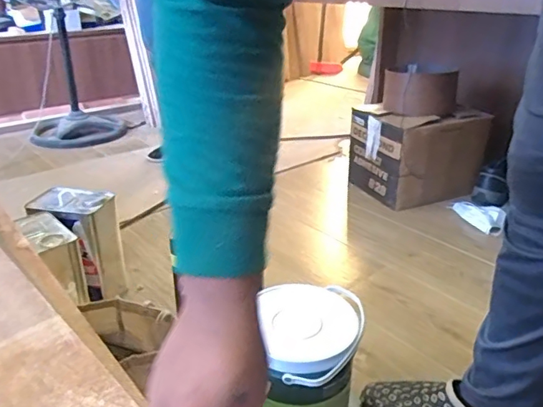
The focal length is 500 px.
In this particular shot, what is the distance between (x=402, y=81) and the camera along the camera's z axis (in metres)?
1.58

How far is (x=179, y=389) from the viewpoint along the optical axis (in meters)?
0.34

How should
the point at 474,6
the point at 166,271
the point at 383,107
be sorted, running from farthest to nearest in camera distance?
1. the point at 383,107
2. the point at 166,271
3. the point at 474,6

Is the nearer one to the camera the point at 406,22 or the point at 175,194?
the point at 175,194

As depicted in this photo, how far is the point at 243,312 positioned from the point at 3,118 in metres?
2.22

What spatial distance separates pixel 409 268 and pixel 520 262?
61.8 centimetres

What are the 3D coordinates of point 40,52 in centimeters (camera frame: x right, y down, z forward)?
(-106.3, -69.6, 228.3)

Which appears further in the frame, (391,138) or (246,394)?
(391,138)

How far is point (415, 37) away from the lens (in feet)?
5.99

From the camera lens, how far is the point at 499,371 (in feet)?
2.33

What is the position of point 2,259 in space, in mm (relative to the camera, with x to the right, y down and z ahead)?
(-391, 81, 722)

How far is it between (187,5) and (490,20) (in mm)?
1568

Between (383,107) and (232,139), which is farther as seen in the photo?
(383,107)

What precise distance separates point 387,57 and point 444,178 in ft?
1.91

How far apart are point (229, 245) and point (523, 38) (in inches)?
60.52

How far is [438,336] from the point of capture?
100.7 centimetres

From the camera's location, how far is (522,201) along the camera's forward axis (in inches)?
22.83

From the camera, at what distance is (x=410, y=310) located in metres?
1.08

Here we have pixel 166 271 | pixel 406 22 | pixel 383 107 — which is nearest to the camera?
pixel 166 271

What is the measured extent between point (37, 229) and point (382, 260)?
31.87 inches

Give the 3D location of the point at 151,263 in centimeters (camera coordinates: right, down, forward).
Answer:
(-32.3, 16.0, 133.5)

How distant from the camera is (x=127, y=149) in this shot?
195.9 cm

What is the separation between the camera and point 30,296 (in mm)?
638
